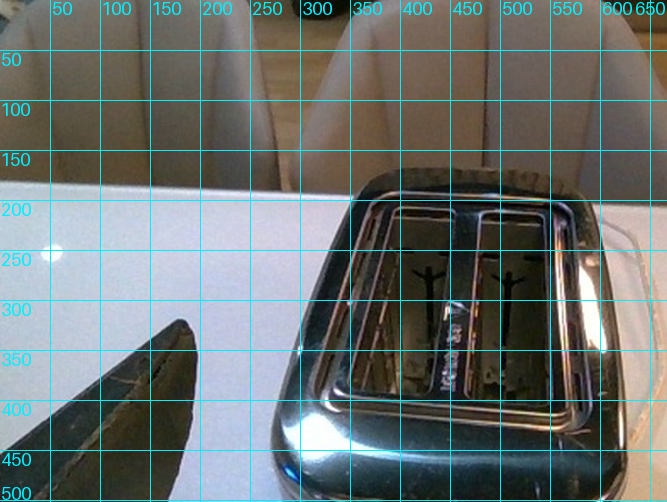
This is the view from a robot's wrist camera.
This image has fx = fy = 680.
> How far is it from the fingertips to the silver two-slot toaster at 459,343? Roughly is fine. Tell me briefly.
Around 226 millimetres, I'd say.
